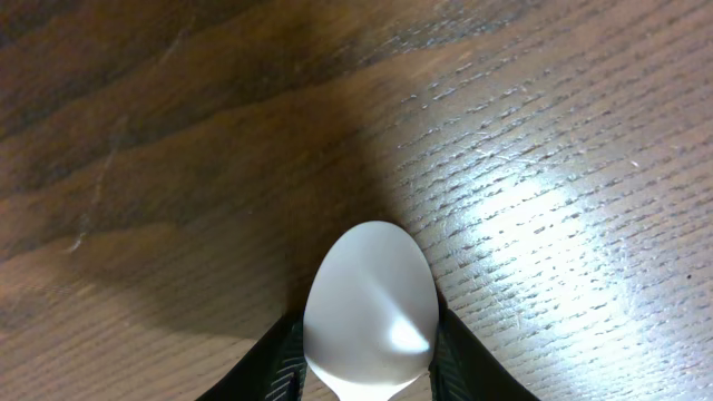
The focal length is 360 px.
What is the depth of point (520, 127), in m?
0.076
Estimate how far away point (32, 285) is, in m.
0.090
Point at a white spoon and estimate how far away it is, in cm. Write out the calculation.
Position in the image: (372, 301)
Endpoints: (305, 311), (438, 311)
Apparent size = 438 - 305 = 133 px
Real size ≈ 3.2 cm
Depth = focal length × real size / apparent size = 360 × 3.2 / 133 = 8.7 cm
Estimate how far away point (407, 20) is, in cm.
6.7
